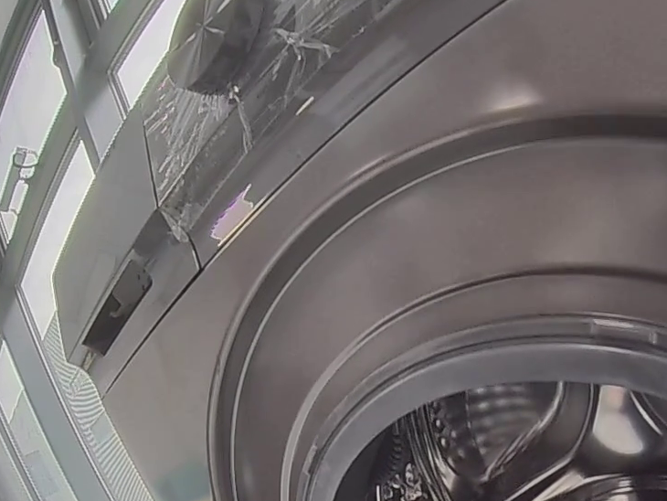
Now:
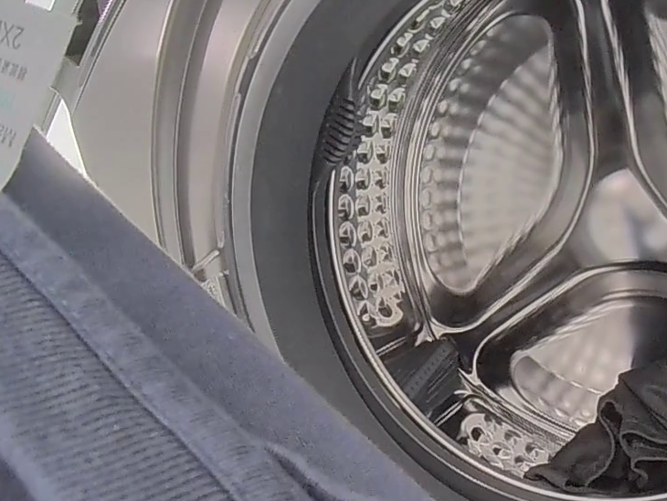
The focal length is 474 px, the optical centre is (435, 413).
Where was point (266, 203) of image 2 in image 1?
out of view
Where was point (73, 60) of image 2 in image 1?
[98, 350]
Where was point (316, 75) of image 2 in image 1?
[375, 444]
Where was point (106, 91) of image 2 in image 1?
[145, 398]
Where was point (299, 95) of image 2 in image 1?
[361, 462]
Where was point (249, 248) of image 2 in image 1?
out of view
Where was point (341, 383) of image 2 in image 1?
out of view
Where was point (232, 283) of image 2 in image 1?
out of view
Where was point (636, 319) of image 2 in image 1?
out of view
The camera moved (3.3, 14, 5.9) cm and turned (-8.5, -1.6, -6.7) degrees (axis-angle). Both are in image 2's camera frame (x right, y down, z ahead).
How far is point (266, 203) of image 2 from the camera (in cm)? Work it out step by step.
Match in image 1: out of view, so can't triangulate
Depth ≈ 23.0 cm
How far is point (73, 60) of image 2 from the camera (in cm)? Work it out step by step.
Match in image 1: (98, 350)
Lens distortion: too large to triangulate
Depth ≈ 24.5 cm
